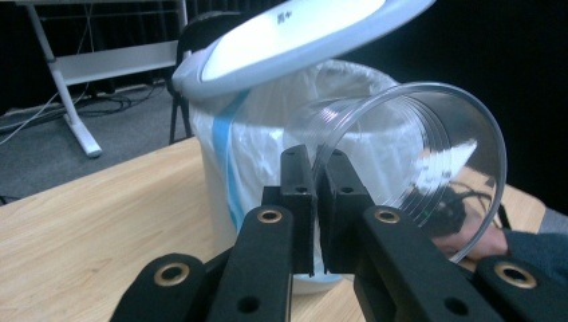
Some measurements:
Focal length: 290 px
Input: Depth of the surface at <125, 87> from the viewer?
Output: 205.6 centimeters
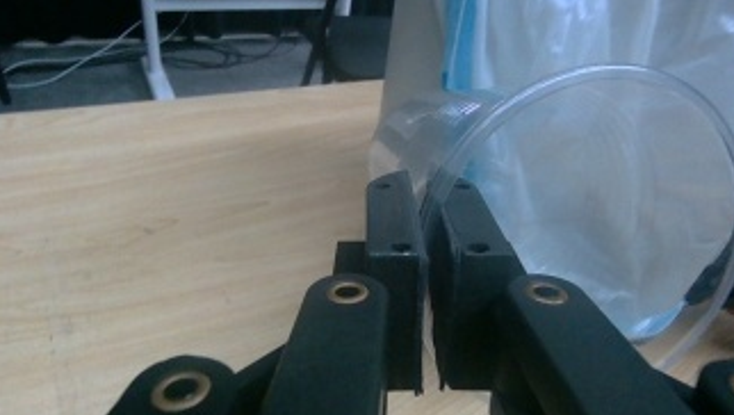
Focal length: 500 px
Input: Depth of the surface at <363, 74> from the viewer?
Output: 101.6 centimeters
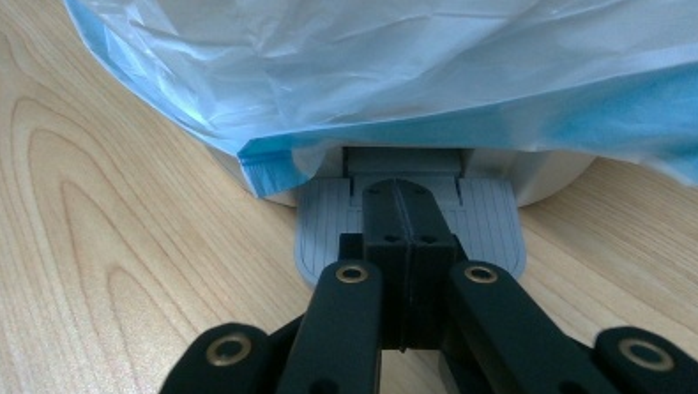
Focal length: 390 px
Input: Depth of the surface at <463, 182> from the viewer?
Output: 11.0 centimeters
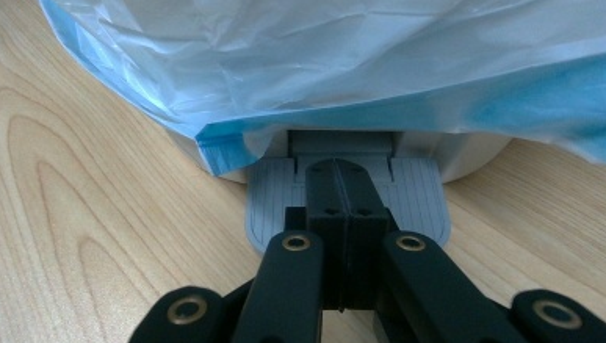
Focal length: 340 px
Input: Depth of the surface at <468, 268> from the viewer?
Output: 11.8 centimeters
